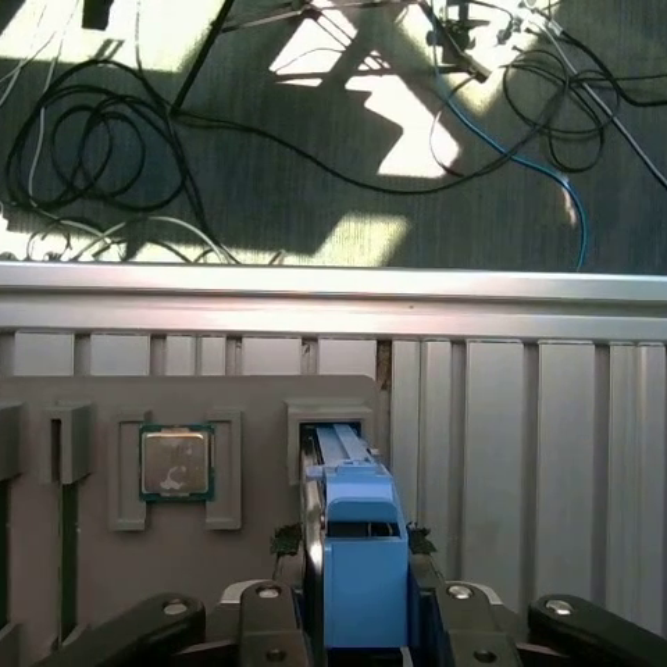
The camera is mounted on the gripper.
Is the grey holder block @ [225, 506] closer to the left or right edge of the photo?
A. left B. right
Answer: A
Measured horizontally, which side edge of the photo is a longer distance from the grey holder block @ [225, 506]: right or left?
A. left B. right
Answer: B
